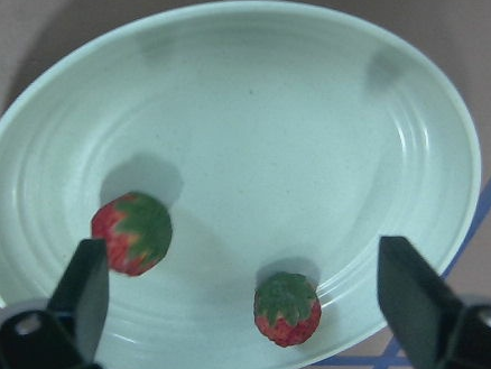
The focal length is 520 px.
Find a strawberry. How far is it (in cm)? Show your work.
Position in the image: (135, 222)
Endpoints: (115, 198), (153, 265)
Span in pixels = sqrt((153 - 115)^2 + (265 - 198)^2) = 77 px
Physical span ≈ 3.0 cm
Distance from the camera = focal length * physical span / span in pixels = 520 * 3.0 / 77 = 20.3 cm
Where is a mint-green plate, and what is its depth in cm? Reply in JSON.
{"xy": [297, 136], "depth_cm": 20.3}
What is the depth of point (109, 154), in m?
0.198
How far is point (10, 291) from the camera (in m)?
0.211
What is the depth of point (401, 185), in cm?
21.7
